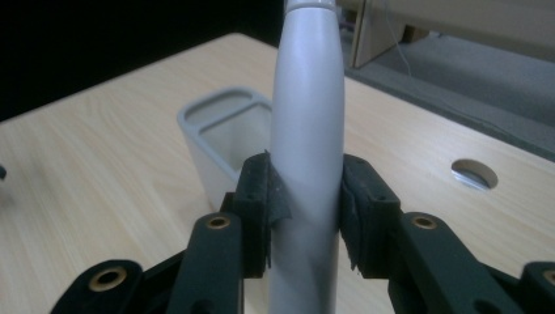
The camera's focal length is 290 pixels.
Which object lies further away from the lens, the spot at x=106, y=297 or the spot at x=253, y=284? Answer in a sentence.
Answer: The spot at x=253, y=284 is the farther one.
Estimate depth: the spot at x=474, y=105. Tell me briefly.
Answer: About 147.6 centimeters.
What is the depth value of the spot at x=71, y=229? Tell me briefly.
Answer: Close to 29.3 centimeters.
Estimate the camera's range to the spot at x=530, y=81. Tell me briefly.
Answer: About 161.4 centimeters.
